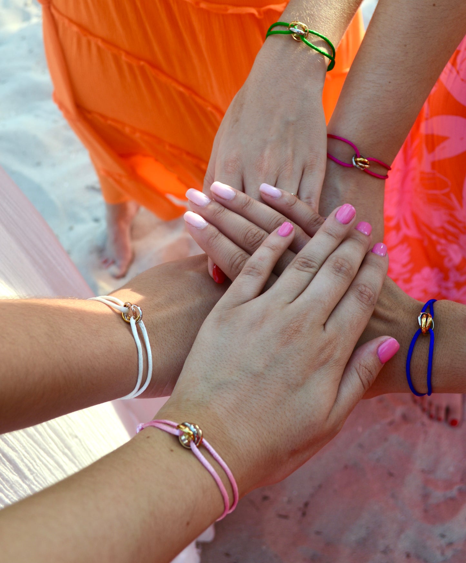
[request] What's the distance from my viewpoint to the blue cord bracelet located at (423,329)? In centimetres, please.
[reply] 43.8 centimetres.
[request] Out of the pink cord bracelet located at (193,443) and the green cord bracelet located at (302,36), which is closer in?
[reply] The pink cord bracelet.
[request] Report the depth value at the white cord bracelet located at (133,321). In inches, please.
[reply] 16.6 inches.
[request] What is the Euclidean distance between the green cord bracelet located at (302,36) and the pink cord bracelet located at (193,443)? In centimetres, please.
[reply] 28.8 centimetres.
